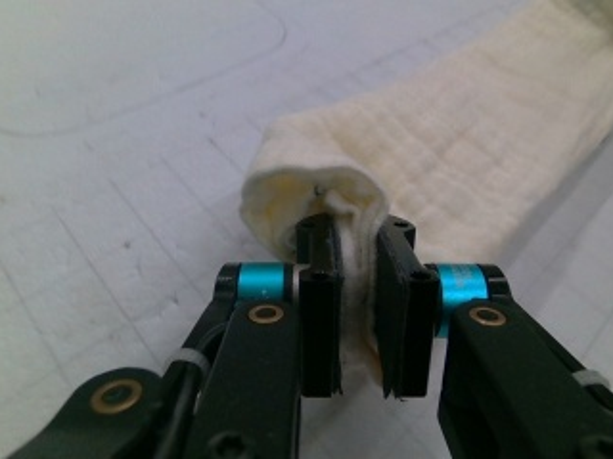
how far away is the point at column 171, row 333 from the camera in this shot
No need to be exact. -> 118 mm.
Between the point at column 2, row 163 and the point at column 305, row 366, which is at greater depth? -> The point at column 2, row 163.
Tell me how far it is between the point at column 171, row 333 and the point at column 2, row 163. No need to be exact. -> 90 mm.
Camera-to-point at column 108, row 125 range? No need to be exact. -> 162 mm.
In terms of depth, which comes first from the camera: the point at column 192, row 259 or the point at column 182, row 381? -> The point at column 182, row 381.
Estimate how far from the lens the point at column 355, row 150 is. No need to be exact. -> 137 mm.
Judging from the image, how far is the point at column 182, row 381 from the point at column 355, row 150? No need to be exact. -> 96 mm.
